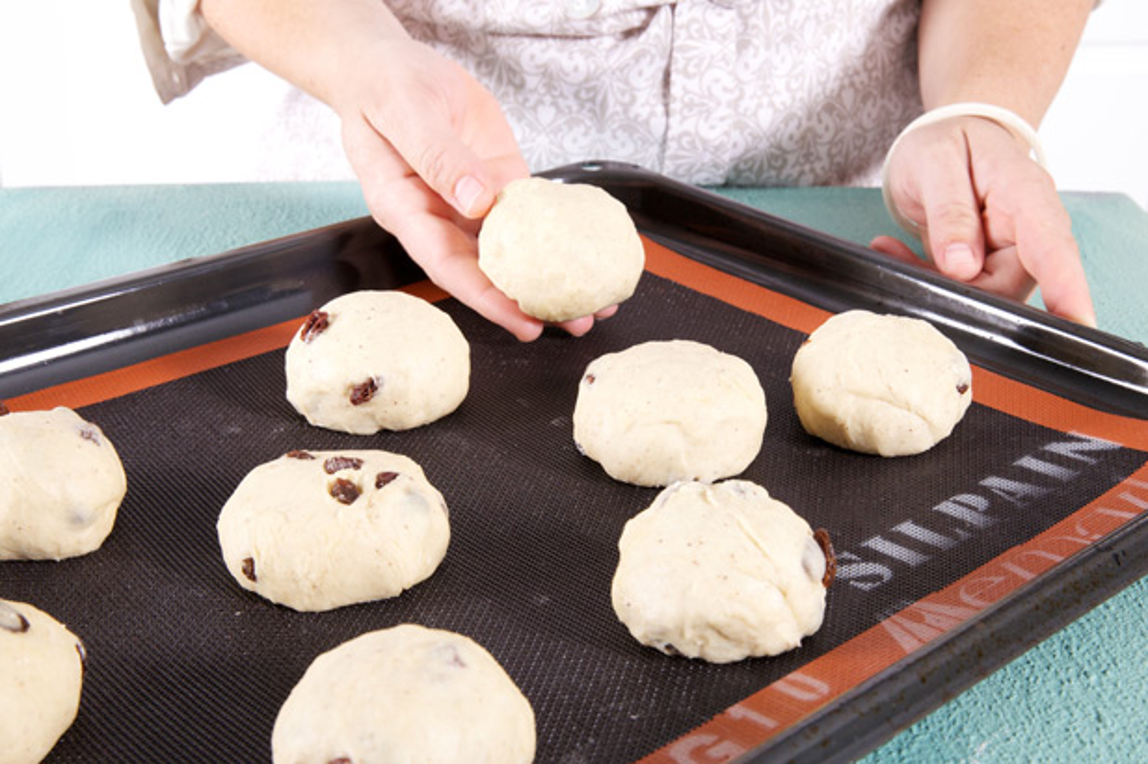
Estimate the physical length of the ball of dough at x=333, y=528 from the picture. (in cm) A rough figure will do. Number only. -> 8
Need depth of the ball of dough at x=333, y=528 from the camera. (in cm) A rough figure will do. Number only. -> 56
